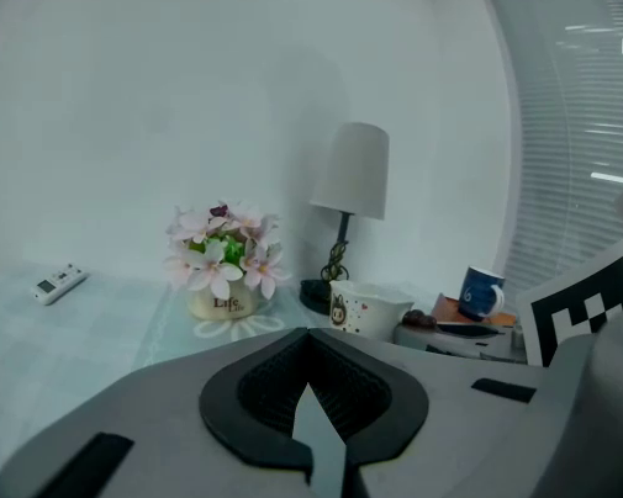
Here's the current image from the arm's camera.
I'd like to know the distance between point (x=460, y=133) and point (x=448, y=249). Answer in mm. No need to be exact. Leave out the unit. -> 396
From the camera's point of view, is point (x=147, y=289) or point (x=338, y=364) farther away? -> point (x=147, y=289)
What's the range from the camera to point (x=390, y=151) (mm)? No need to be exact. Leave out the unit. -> 477
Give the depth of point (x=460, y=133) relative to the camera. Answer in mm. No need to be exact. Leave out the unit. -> 470
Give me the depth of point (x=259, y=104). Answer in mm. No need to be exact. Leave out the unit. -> 304
